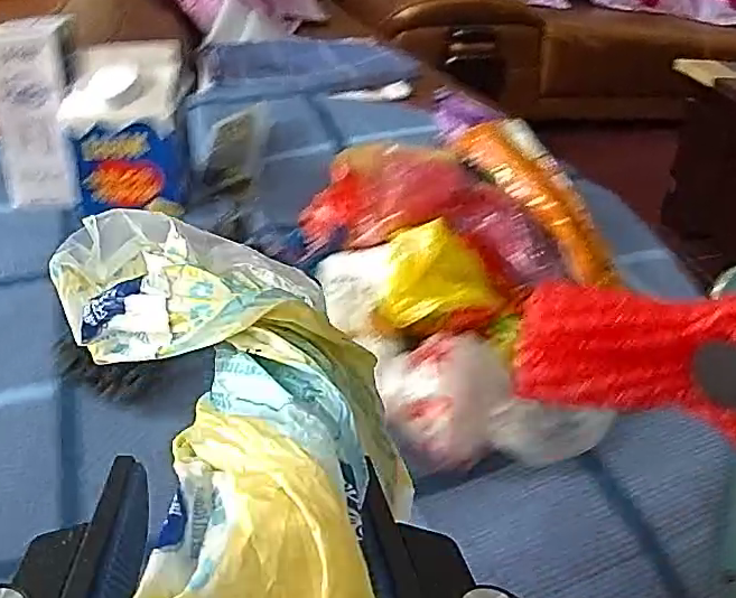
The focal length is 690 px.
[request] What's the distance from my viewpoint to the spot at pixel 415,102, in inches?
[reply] 48 in
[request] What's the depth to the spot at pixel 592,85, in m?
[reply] 2.06 m
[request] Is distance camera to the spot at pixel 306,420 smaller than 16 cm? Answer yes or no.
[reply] yes
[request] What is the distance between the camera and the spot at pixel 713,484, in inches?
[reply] 11 in
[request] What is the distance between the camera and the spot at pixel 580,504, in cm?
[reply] 26 cm
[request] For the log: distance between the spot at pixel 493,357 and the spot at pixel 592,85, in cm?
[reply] 203 cm
